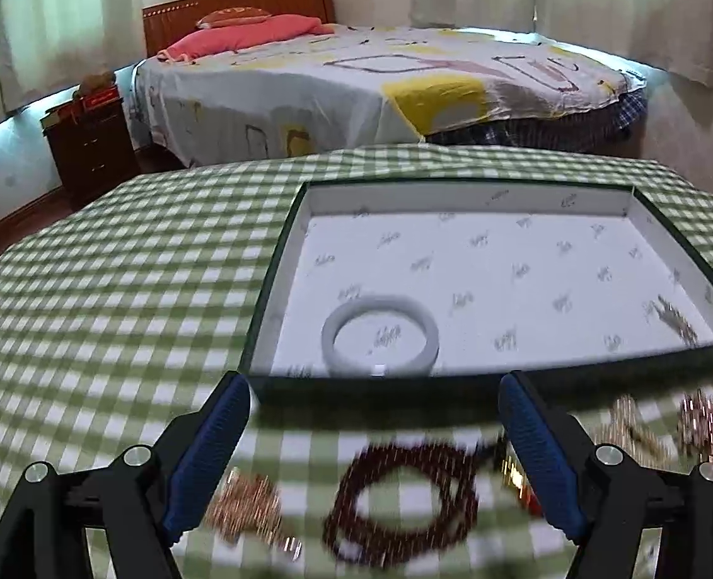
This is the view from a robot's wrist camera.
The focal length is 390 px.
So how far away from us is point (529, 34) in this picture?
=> It's roughly 140.6 cm from the lens.
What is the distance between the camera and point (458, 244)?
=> 30.2 cm.
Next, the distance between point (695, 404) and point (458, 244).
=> Straight line: 21.5 cm.
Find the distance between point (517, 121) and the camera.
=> I'd estimate 67.4 cm.
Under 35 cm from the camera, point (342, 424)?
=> Yes
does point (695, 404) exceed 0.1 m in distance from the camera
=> Yes
